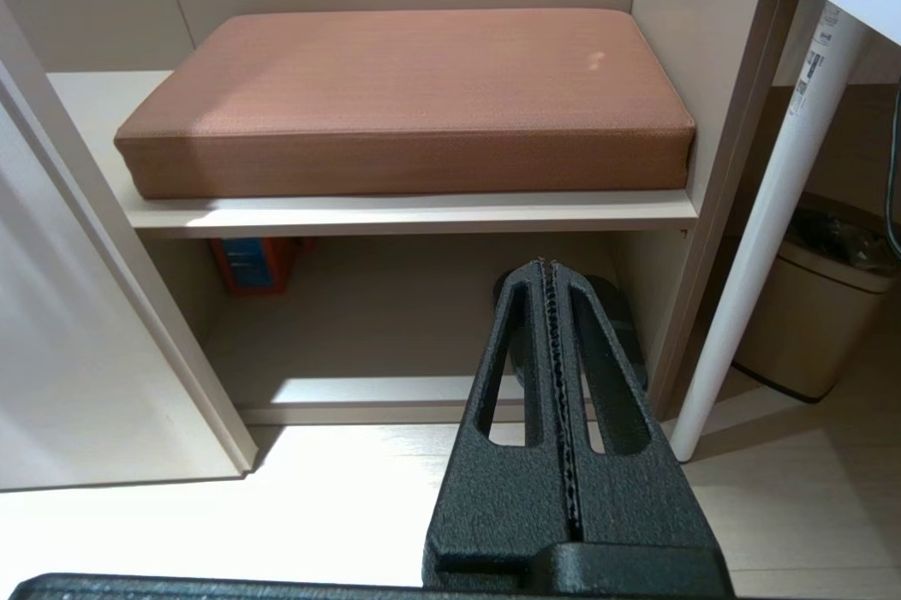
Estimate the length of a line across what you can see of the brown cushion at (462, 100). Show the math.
True size ≈ 66.4 cm
Edges: (139, 107), (677, 96)
Size in pixels = √((677 - 139)² + (107 - 96)²) = 538 px
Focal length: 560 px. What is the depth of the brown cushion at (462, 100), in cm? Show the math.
Depth = focal length · true size / size in pixels = 560 · 66.4 / 538 = 69.1 cm
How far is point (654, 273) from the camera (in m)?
0.82
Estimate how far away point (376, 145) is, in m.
0.64
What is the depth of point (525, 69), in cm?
73.3
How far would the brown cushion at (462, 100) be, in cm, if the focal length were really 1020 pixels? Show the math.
Depth = focal length · true size / size in pixels = 1020 · 66.4 / 538 = 125.9 cm
